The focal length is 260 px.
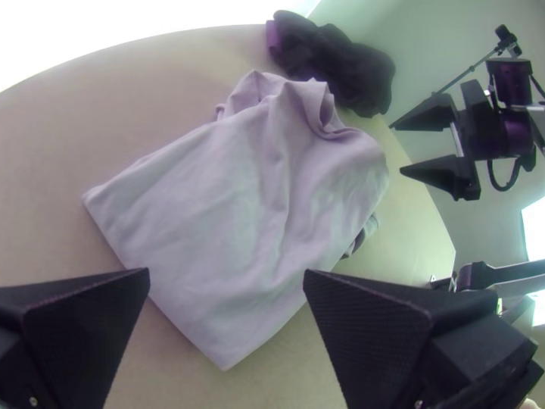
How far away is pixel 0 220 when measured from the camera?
13.6 centimetres

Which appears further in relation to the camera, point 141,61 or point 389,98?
point 389,98

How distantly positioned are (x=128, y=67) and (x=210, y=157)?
0.191m

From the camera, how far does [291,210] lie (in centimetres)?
24.6

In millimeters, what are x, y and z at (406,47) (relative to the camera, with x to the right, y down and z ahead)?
(928, -1007, 1323)

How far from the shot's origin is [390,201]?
1.512 feet

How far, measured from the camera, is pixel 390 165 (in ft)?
1.692

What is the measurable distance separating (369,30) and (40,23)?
1.759 meters

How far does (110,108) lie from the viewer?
0.234 meters

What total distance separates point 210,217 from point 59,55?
0.306 m

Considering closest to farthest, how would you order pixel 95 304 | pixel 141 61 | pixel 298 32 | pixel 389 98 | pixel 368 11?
pixel 95 304, pixel 141 61, pixel 298 32, pixel 389 98, pixel 368 11

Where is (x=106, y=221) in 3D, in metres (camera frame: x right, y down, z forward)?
(-0.133, 0.014, 0.180)

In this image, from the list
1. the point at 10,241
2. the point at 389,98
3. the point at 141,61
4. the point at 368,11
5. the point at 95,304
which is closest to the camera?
the point at 95,304

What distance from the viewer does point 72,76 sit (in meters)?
0.218

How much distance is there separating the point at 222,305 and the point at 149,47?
1.144 feet

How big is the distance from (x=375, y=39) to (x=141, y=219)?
1.867 m

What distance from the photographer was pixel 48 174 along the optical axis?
0.581 feet

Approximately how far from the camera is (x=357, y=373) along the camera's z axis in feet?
0.230

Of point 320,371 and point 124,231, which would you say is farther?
point 320,371

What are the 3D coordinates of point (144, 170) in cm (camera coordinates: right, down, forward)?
(-10.3, -2.9, 19.5)

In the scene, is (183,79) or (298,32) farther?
(298,32)

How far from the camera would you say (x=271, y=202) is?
0.237 metres

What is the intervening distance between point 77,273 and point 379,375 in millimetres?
223
